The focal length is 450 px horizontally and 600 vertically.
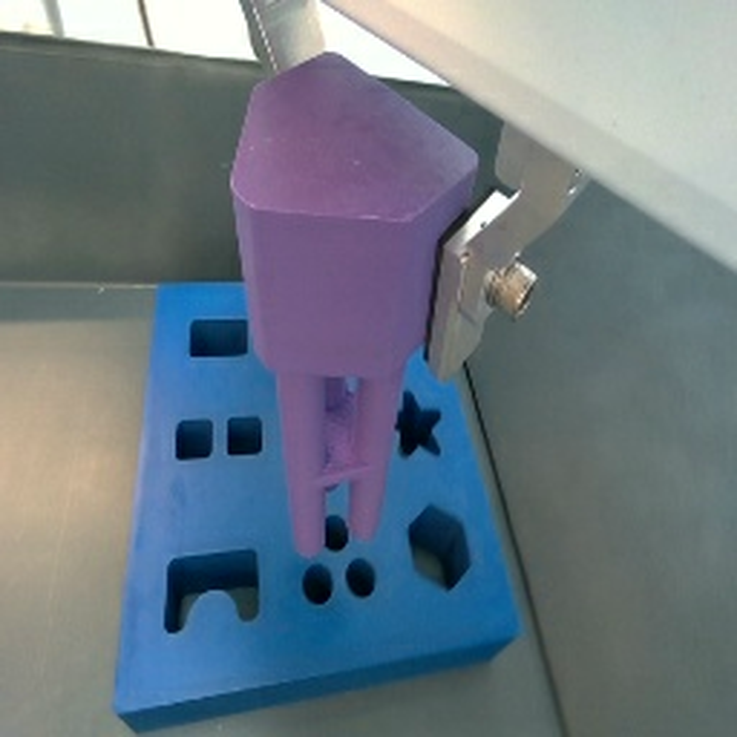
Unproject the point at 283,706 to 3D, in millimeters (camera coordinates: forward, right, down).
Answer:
(277, -48, 158)

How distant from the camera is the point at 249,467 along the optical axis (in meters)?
0.294

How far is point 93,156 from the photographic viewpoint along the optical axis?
36.2 centimetres

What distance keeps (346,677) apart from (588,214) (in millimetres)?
340

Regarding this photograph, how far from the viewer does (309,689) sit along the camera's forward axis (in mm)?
262

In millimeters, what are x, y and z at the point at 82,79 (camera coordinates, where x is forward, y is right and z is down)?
(336, -210, -164)

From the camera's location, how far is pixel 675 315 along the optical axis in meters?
0.323

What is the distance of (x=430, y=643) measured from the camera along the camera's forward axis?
0.261 meters

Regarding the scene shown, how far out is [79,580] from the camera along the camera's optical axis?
0.957 feet

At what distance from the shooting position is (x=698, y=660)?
259 mm

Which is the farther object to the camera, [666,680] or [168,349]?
[168,349]

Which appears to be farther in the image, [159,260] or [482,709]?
[159,260]

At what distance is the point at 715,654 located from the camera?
10.05 inches

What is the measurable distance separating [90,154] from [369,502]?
1.077 ft

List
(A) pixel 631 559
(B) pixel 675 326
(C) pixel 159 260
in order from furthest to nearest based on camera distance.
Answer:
(C) pixel 159 260
(B) pixel 675 326
(A) pixel 631 559

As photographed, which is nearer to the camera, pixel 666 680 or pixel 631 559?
pixel 666 680

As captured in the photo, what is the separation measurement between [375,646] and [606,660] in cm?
15.6

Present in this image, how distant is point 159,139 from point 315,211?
32.5 cm

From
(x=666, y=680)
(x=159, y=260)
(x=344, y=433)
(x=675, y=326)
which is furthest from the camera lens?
(x=159, y=260)

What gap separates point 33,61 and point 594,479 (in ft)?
1.543

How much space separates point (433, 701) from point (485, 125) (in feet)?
1.150

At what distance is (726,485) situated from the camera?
275mm

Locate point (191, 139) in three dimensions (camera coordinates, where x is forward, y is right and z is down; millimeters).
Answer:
(370, -140, -142)
